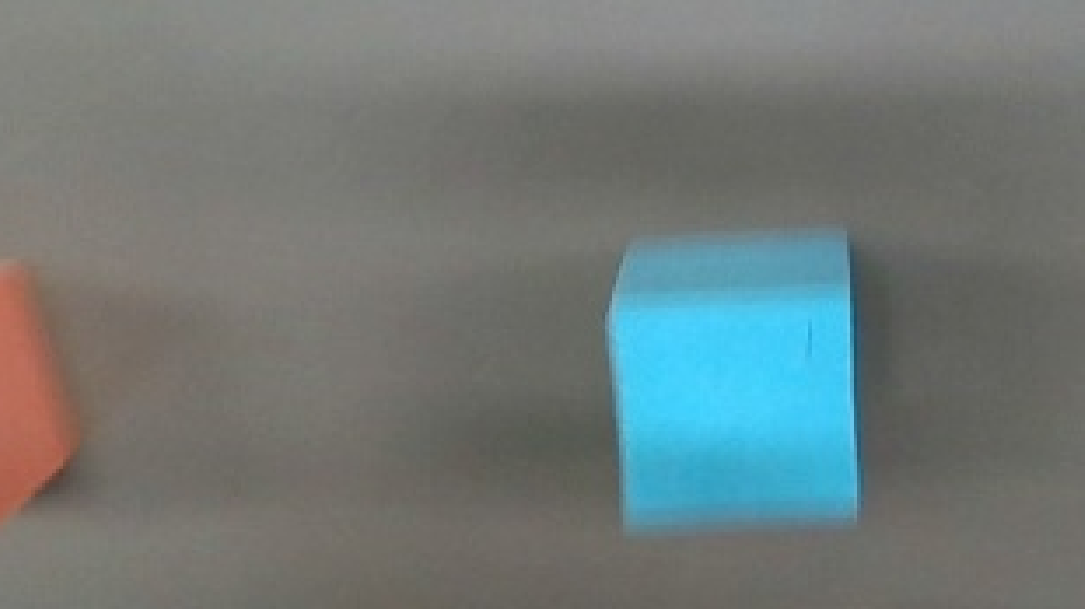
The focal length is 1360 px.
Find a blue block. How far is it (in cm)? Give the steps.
Pixel: (729, 327)
Opposite edges: (615, 384), (856, 374)
Span in pixels = √((856 - 615)² + (384 - 374)²) = 241 px
True span ≈ 6.0 cm
Distance = focal length · true span / span in pixels = 1360 · 6.0 / 241 = 33.9 cm
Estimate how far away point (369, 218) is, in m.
0.391
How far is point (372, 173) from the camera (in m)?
0.386
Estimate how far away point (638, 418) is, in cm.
34.2
